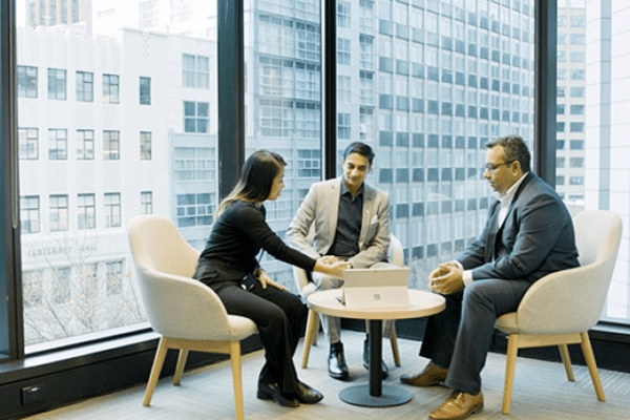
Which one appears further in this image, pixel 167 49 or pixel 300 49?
pixel 300 49

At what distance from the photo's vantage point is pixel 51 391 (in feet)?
11.1

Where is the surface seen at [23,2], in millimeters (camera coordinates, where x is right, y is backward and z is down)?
(-1311, -3387, -933)

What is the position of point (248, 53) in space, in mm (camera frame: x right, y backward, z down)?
(-399, -4500, -939)

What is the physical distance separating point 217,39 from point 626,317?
275cm

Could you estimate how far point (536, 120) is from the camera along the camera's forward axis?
14.0 feet

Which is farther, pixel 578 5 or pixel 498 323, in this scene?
pixel 578 5

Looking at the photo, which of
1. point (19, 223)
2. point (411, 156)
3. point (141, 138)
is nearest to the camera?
point (19, 223)

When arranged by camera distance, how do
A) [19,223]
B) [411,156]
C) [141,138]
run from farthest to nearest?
[411,156], [141,138], [19,223]

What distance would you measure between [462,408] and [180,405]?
128 centimetres

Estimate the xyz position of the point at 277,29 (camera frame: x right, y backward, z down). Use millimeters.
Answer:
(-232, -4680, -1120)

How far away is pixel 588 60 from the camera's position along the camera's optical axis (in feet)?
13.6

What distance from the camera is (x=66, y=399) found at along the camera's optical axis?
3461 millimetres

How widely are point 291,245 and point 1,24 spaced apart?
1.86 metres

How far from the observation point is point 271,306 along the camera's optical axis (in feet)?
11.2

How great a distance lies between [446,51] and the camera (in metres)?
4.65

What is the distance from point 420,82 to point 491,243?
1.45 m

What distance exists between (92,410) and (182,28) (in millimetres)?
2044

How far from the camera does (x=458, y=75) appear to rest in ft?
15.2

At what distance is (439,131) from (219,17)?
1507mm

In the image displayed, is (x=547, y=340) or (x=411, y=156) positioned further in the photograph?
(x=411, y=156)

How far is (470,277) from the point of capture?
11.7 ft

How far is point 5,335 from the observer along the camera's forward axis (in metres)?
3.36
